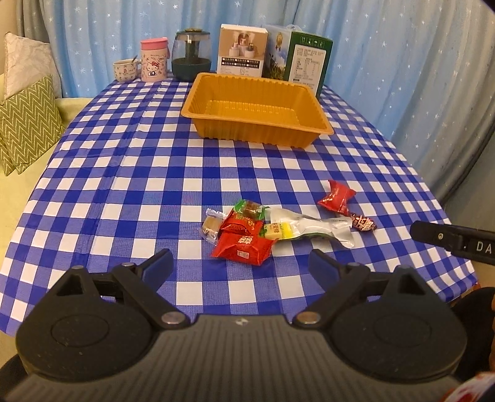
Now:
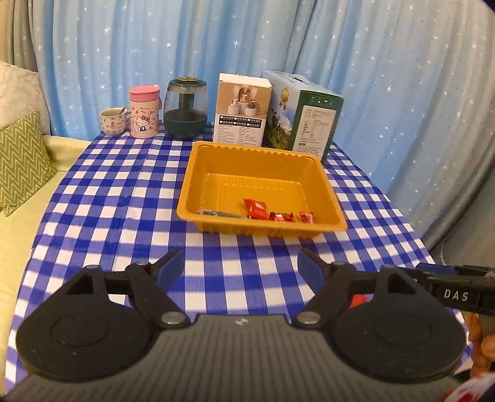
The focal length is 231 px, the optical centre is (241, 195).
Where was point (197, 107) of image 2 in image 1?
[201, 53]
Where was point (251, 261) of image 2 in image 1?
[246, 158]
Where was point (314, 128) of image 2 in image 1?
[306, 65]
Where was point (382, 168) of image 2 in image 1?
[382, 120]
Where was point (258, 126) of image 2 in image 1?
[257, 66]
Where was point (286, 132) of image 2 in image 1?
[281, 69]
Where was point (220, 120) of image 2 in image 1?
[222, 61]
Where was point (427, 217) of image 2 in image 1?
[429, 174]
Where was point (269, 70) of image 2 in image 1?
[268, 24]
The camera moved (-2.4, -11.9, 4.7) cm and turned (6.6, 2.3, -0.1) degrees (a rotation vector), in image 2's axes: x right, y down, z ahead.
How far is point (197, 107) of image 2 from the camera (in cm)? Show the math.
Same point in image 1: (201, 53)
Lens distortion: too large to triangulate
Depth ≈ 57.6 cm
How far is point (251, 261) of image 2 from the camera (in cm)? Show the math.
Same point in image 1: (246, 158)
Lens distortion: small
With the camera's turn undone = (246, 158) rotated by (-6.6, -2.3, 0.1) degrees = (237, 185)
Disparity in y = 185 - 261 = -76 px
Pixels from centre = 185 - 195 = -10 px
Depth = (focal length × move down - pixels from centre × move ahead) / disparity = (231 × (-11.9) - (-10) × 4.7) / (-76) = (-2748.9 - (-47)) / (-76) = -2701.9 / (-76) = 35.6 cm
